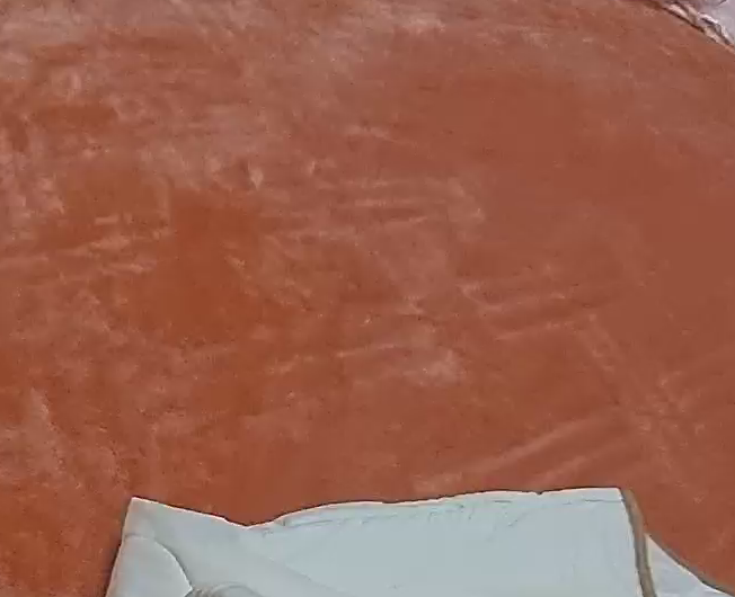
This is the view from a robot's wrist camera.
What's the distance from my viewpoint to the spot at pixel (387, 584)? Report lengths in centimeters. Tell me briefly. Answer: Approximately 22.5 cm.
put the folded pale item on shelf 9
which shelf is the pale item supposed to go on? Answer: shelf 9
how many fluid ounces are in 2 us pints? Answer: 32 fluid ounces
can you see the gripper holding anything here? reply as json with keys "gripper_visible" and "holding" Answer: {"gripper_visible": false, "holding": null}
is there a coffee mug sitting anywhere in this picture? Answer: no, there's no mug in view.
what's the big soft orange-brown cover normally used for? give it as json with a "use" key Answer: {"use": "covering a bed or keeping someone warm"}
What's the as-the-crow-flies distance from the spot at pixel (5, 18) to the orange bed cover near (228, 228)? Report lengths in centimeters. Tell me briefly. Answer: Approximately 28.9 cm.
